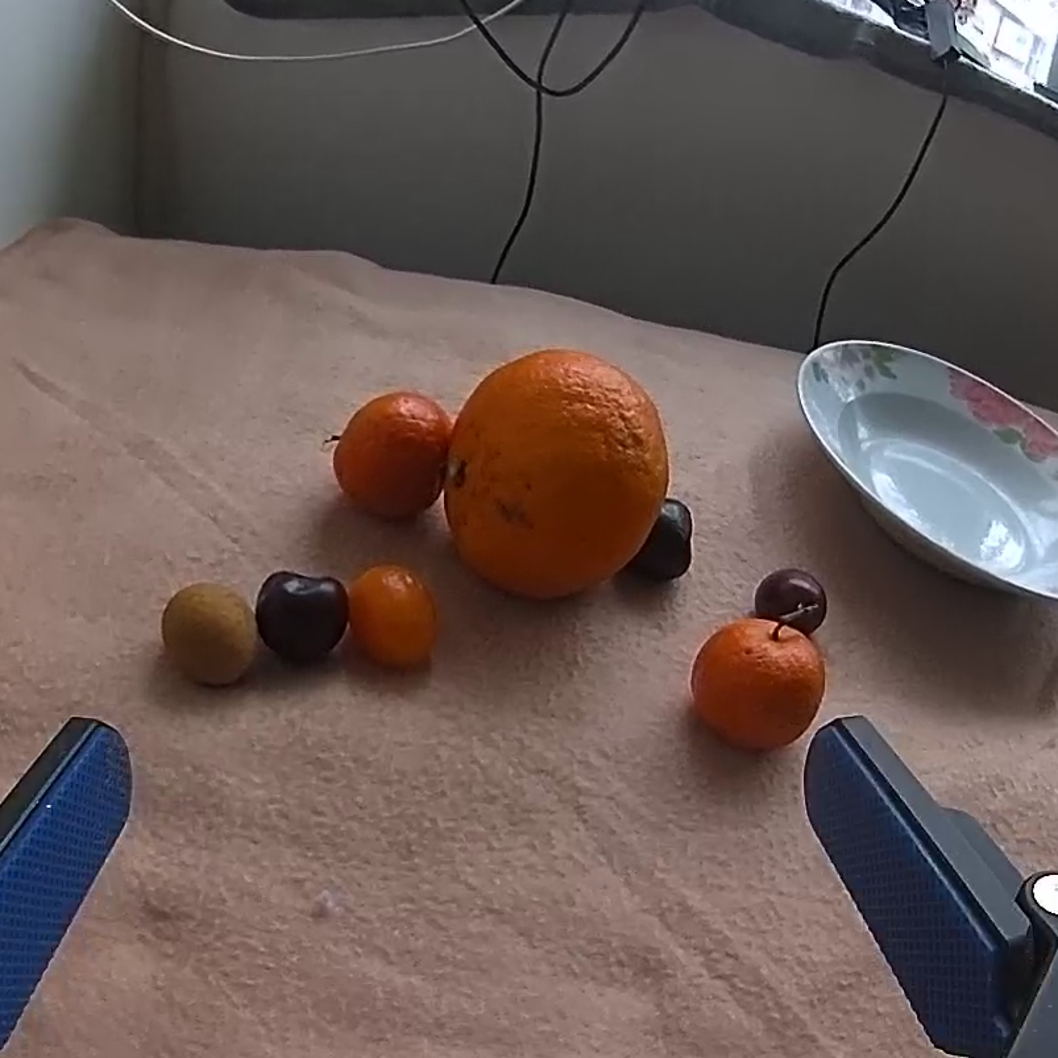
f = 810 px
Query: what move in the camera's directions, left/right, up/down and forward/back, gets the brown longan @ [211, 633] to where the large orange @ [557, 474] is? Report lengths in cm. Round it.
Result: Right 9 centimetres, then up 4 centimetres, then forward 2 centimetres
Query: Imagine sliding the kumquat @ [393, 617] to where the large orange @ [557, 474] is: how far left/right, up/down and forward/back does it go, by the camera's axes? Report lengths in cm. Round it.
Result: Right 4 centimetres, then up 4 centimetres, then back 0 centimetres
Query: With the brown longan as the goal, is the required motion of the mandarin to the left or to the right in the image?
Result: Left
Query: is the kumquat less than 5 centimetres across
Result: Yes
